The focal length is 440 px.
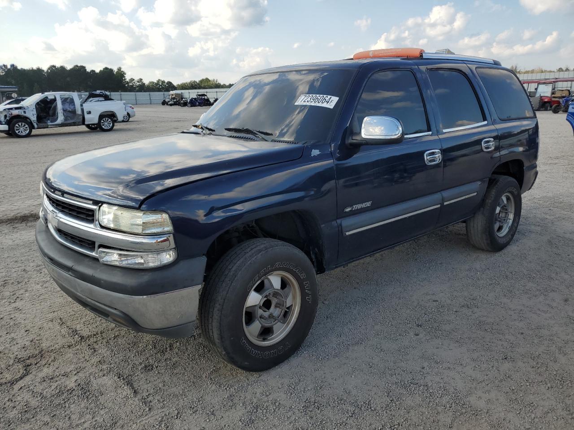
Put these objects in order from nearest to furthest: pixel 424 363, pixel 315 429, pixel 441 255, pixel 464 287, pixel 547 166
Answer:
pixel 315 429, pixel 424 363, pixel 464 287, pixel 441 255, pixel 547 166

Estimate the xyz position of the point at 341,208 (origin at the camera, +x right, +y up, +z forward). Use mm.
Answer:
(383, 45, 3072)

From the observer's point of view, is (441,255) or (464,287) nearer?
(464,287)

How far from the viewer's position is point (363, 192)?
10.4 ft

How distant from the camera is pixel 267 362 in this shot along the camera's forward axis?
9.12 feet

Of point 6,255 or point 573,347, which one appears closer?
point 573,347

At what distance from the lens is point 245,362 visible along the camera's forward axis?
8.73ft

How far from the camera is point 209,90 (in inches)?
2525

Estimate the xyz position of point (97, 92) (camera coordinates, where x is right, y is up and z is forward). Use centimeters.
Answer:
(-875, 564, 2036)

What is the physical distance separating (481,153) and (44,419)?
4046mm

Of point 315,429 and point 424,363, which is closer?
point 315,429

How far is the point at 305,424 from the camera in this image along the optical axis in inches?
92.5

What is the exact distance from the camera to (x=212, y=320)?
8.20 ft

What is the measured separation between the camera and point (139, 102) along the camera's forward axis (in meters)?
66.6

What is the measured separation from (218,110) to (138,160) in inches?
51.1

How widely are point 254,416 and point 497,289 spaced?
2.61 m

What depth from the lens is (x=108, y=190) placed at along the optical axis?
7.91 feet

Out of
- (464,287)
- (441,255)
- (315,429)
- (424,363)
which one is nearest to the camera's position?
(315,429)

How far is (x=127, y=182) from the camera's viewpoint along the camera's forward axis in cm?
244

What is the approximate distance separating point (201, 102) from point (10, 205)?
4526 centimetres

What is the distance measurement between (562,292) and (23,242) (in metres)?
5.55

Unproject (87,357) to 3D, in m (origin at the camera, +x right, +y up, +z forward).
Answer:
(-1.33, -0.95, 2.95)

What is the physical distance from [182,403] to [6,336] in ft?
5.22
